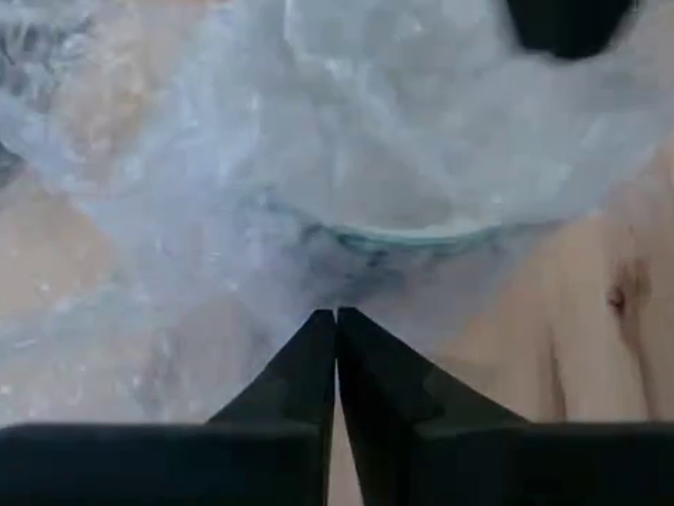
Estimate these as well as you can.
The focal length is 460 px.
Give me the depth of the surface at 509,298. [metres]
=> That's 0.186 m.
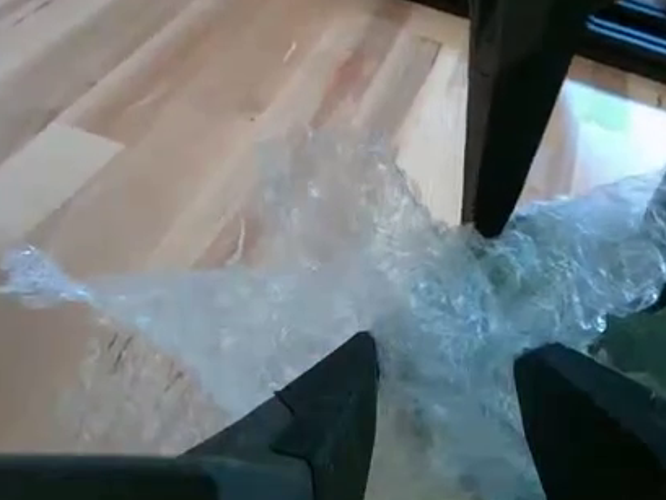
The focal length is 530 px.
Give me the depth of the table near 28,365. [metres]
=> That's 0.199 m.
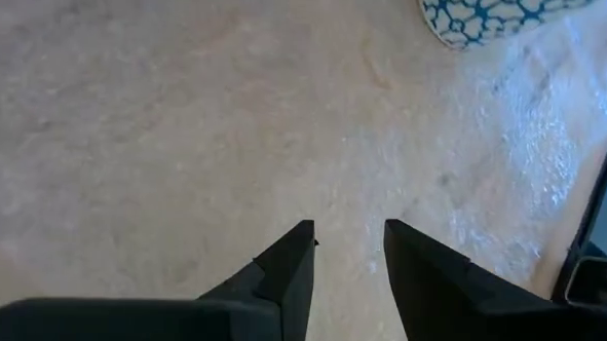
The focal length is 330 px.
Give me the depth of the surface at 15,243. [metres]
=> That's 0.114 m.
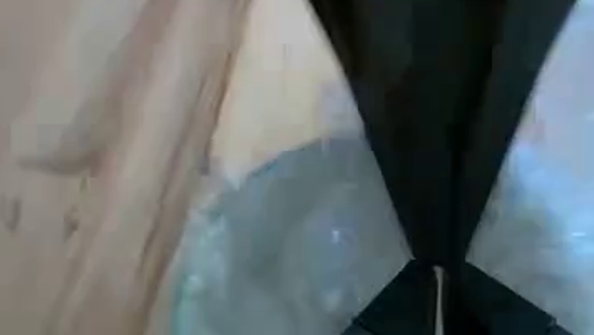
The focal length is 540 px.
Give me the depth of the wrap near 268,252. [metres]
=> That's 0.218 m.
